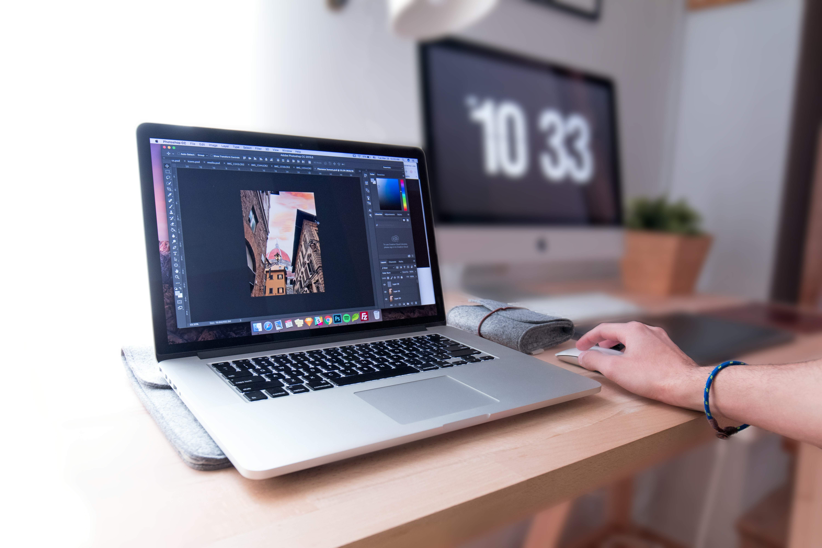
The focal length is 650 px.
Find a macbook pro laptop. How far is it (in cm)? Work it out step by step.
Location: (311, 301)
Edges: (137, 147), (476, 423)
Size in the image = sqrt((476 - 137)**2 + (423 - 147)**2) = 437 px
Physical size ~ 41.1 cm
Distance = focal length * physical size / size in the image = 650 * 41.1 / 437 = 61.1 cm
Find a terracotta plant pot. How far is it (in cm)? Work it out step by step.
Location: (662, 262)
Edges: (622, 266), (706, 255)
Size in the image = sqrt((706 - 622)**2 + (266 - 255)**2) = 85 px
Physical size ~ 18.0 cm
Distance = focal length * physical size / size in the image = 650 * 18.0 / 85 = 137.6 cm
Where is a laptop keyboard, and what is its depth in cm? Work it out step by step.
Location: (344, 365)
Edges: (223, 378), (492, 356)
Size in the image = sqrt((492 - 223)**2 + (378 - 356)**2) = 270 px
Physical size ~ 24.4 cm
Distance = focal length * physical size / size in the image = 650 * 24.4 / 270 = 58.7 cm
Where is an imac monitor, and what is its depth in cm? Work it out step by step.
Location: (518, 149)
Edges: (426, 44), (615, 256)
Size in the image = sqrt((615 - 426)**2 + (256 - 44)**2) = 284 px
Physical size ~ 51.9 cm
Distance = focal length * physical size / size in the image = 650 * 51.9 / 284 = 118.8 cm
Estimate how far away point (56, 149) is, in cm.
80.1
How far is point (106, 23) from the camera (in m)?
0.825
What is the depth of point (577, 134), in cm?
130.1
